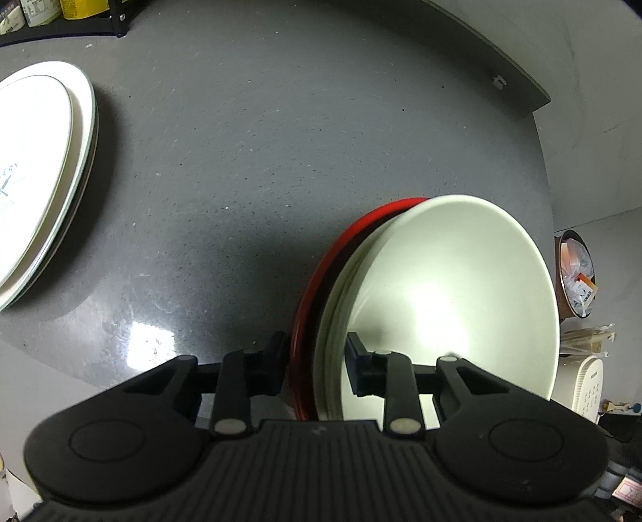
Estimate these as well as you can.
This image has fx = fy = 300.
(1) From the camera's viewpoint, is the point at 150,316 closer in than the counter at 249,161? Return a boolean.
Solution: true
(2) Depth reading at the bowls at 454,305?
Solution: roughly 7.2 inches
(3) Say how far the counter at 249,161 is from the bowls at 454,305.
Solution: roughly 6.8 inches
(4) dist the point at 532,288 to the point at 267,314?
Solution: roughly 6.6 inches
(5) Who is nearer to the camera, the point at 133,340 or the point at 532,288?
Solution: the point at 532,288
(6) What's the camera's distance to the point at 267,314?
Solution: roughly 7.6 inches
